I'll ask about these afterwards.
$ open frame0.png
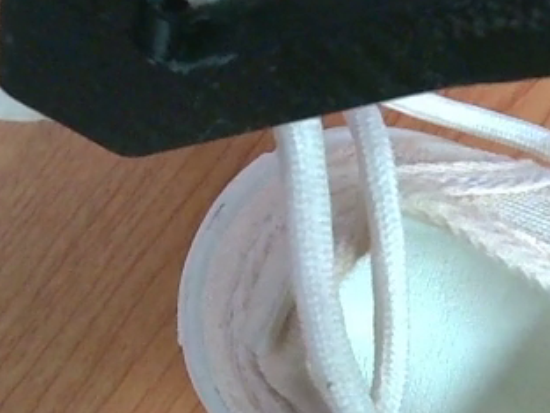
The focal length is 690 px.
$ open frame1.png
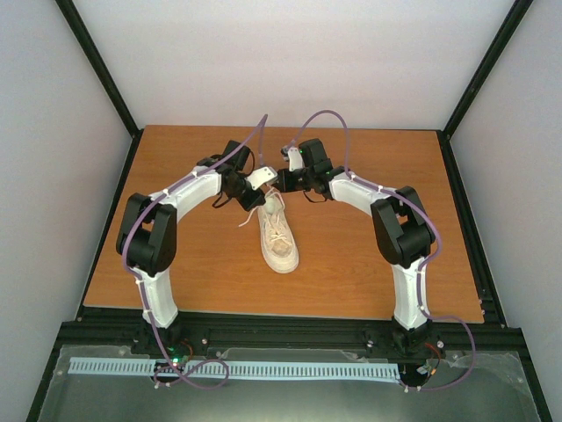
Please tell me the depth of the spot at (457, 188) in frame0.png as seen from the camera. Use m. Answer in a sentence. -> I'd say 0.113 m.
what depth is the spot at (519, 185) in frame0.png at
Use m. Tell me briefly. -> Roughly 0.113 m from the viewpoint.
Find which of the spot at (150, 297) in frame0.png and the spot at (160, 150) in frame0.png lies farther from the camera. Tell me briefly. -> The spot at (150, 297) in frame0.png, by depth.
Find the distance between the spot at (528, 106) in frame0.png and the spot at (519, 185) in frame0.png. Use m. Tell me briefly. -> ~0.070 m
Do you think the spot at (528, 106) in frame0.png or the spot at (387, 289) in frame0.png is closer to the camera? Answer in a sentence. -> The spot at (387, 289) in frame0.png is closer.
